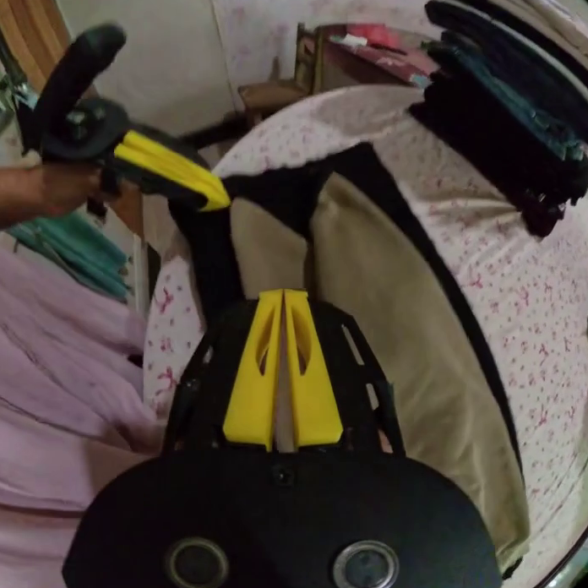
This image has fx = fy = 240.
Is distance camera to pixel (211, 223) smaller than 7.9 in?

nope

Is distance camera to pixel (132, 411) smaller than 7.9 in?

nope

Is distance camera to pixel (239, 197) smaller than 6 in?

nope

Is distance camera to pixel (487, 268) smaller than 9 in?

nope

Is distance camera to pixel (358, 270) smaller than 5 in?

nope

